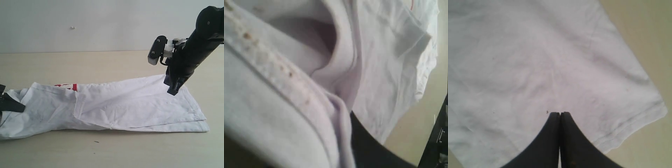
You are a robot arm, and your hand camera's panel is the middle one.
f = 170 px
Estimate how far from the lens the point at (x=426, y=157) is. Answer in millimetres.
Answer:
I'd estimate 582 millimetres.
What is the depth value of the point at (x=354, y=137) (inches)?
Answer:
3.2 inches, roughly.
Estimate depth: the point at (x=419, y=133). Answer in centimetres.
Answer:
Around 49.0 centimetres.
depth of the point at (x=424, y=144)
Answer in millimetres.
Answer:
I'd estimate 544 millimetres.
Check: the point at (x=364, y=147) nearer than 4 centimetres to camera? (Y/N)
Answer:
N
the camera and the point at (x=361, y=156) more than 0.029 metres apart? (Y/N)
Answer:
Y
